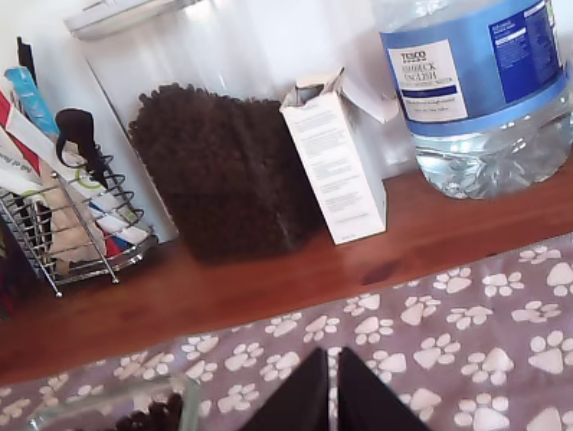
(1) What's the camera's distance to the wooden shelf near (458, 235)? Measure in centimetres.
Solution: 57.3 cm
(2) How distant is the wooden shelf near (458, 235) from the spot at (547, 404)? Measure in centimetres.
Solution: 23.4 cm
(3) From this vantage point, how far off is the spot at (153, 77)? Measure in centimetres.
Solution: 73.0 cm
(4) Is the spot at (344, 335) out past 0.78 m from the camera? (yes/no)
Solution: No
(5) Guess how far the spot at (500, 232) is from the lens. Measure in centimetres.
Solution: 55.1 cm
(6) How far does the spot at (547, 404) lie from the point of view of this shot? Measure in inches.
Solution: 14.0 in
